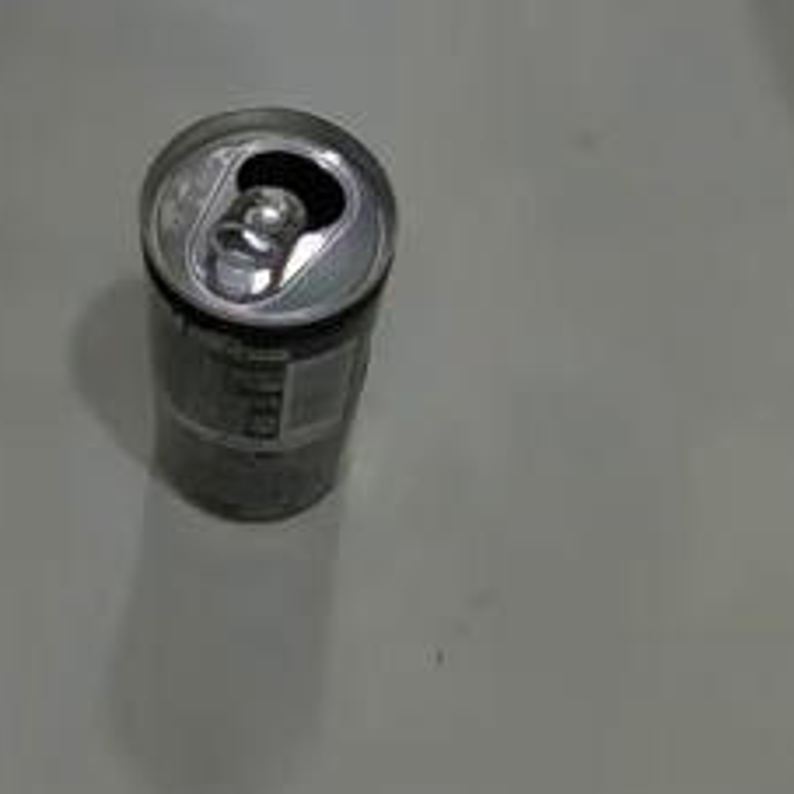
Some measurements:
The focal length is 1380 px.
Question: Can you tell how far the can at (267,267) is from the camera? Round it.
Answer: approximately 27 cm

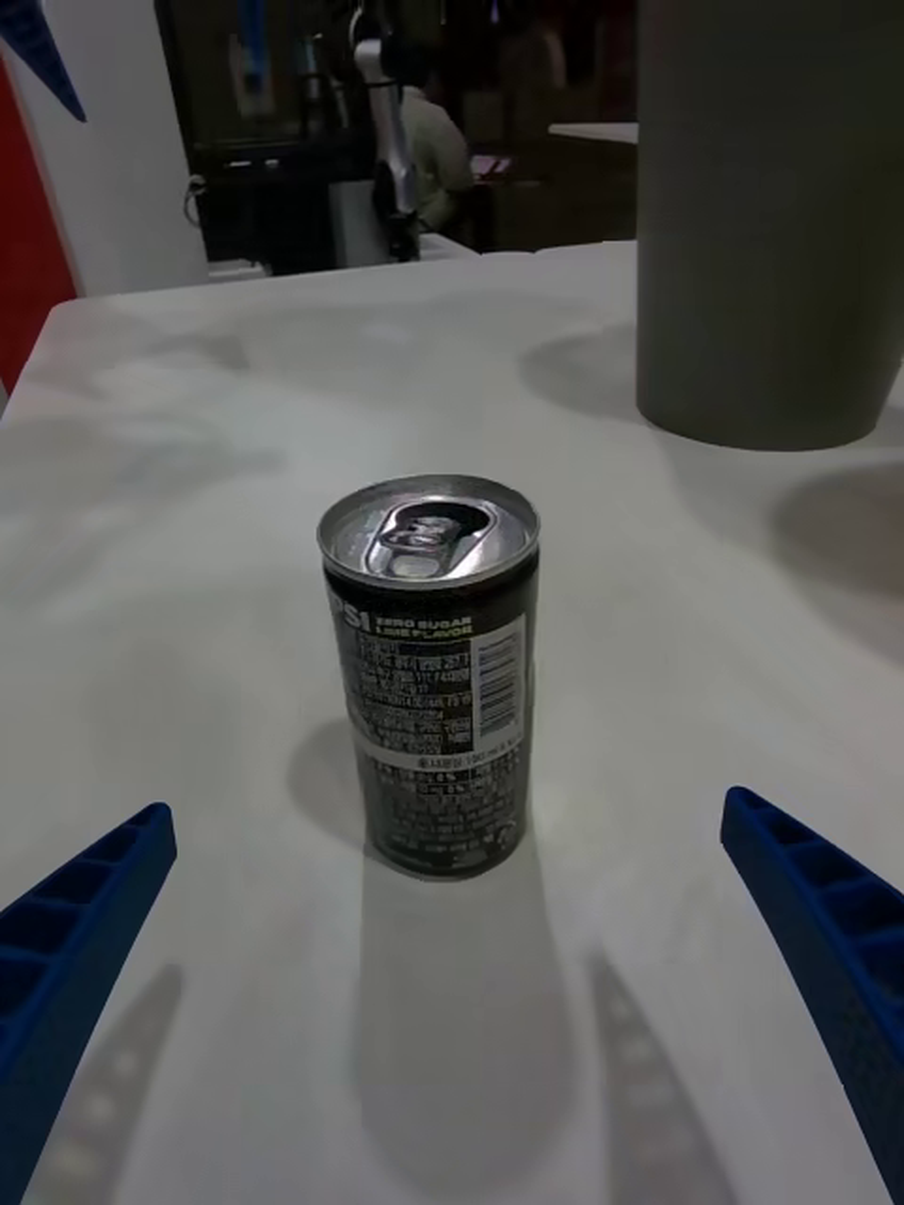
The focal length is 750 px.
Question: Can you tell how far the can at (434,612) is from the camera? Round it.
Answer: approximately 15 cm

